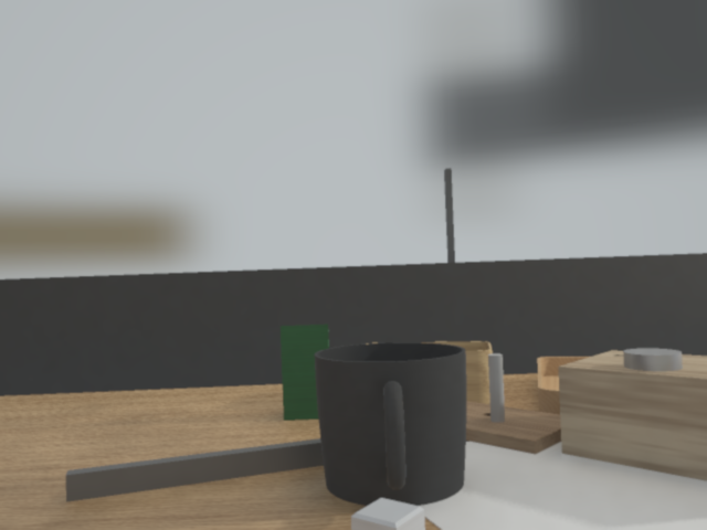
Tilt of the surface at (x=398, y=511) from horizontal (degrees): 0
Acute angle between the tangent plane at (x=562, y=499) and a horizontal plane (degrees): 0
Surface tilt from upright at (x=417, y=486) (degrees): 5
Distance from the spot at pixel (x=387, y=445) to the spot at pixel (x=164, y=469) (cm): 16.3
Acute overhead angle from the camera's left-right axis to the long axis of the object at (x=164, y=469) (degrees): 18
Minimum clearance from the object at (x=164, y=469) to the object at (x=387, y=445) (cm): 1.3
